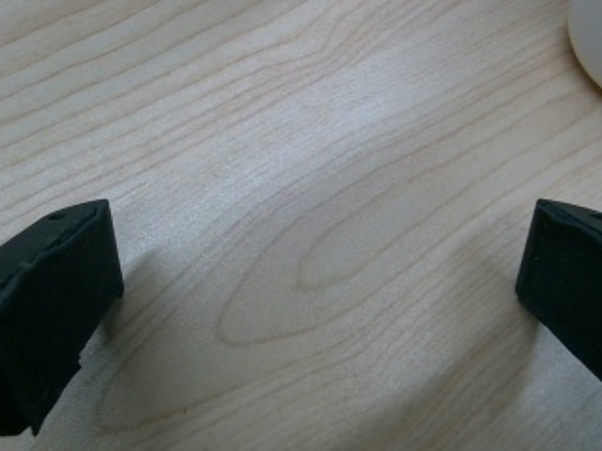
Of the spot at (59,403) and the spot at (538,49), the one farther from the camera is the spot at (538,49).
Judging by eye, the spot at (149,130) is 11.3 cm from the camera.
The estimated depth of the spot at (414,395) from the camera is 8.8 cm.
From where the picture was taken, the spot at (153,188) is about 10.6 cm away.
Of the spot at (399,72) and the spot at (420,341), the camera is closer to the spot at (420,341).
The spot at (538,49) and the spot at (149,130) sit about 12.1 cm from each other.
The distance separating the spot at (399,72) and the spot at (153,188) is roughly 7.9 cm.
Between the spot at (420,341) and the spot at (414,395), the distance is 1.2 cm.
